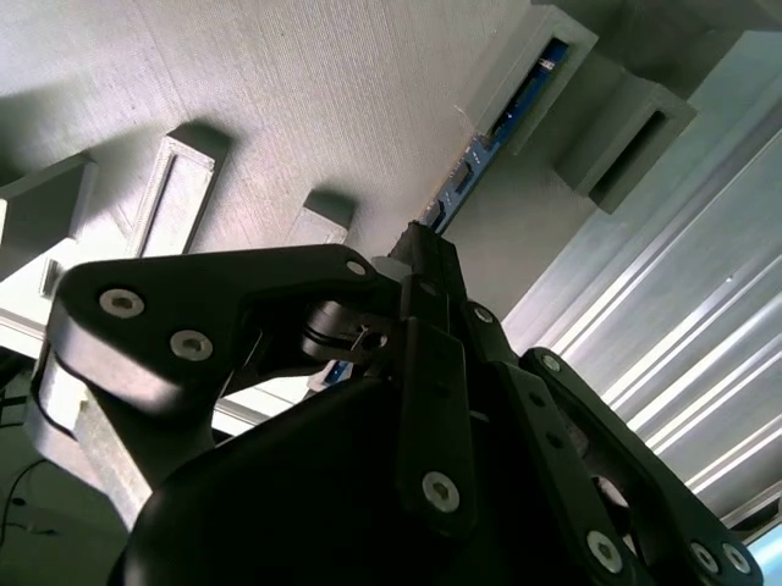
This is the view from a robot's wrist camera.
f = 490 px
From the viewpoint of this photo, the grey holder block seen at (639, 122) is 5.2 inches away.
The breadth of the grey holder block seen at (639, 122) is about 0.9 inches.
